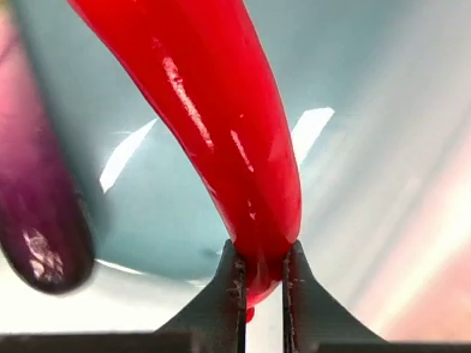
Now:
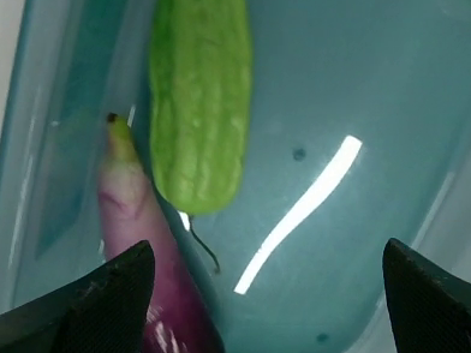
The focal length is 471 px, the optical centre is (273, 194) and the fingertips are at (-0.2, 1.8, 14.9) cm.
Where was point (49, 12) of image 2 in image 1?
out of view
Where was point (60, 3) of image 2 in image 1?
out of view
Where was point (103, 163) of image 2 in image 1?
out of view
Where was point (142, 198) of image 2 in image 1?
[6, 47]
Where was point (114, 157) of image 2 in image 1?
out of view
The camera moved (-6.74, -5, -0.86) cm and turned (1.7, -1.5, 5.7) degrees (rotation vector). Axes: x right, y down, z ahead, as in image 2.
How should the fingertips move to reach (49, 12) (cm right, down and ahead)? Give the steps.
Same point in image 1: out of view, so can't triangulate
Depth ≈ 21.5 cm
Right of the camera = (x - centre x) · depth / focal length = (49 - 273) · 21.5 / 471 = -10.2 cm
Down from the camera = (y - centre y) · depth / focal length = (12 - 194) · 21.5 / 471 = -8.3 cm
From the fingertips = (right, down, depth) - fingertips = (-10.2, -8.3, 21.5) - (-0.2, 1.8, 14.9) = (-10.0, -10.1, 6.6) cm
Between the fingers? no
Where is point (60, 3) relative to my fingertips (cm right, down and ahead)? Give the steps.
Same point in image 1: out of view, so can't triangulate
Depth ≈ 21.4 cm
Right of the camera ≈ -9.8 cm
Down from the camera ≈ -8.8 cm
From the fingertips = (right, down, depth) - fingertips = (-9.8, -8.8, 21.4) - (-0.2, 1.8, 14.9) = (-9.6, -10.6, 6.5) cm
Between the fingers? no
